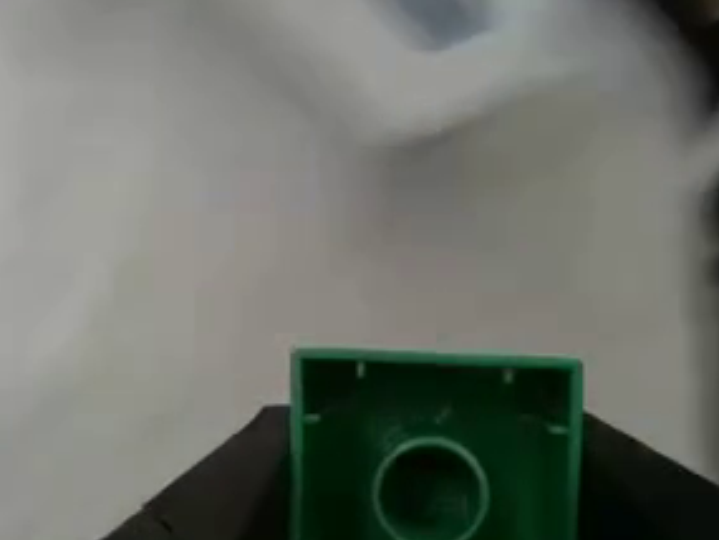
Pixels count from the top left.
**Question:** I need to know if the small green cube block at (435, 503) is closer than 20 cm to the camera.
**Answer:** Yes

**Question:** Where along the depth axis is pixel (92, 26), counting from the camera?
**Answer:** 24.6 cm

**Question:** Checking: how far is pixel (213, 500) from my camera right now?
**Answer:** 7.7 cm

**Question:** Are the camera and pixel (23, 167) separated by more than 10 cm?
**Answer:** Yes

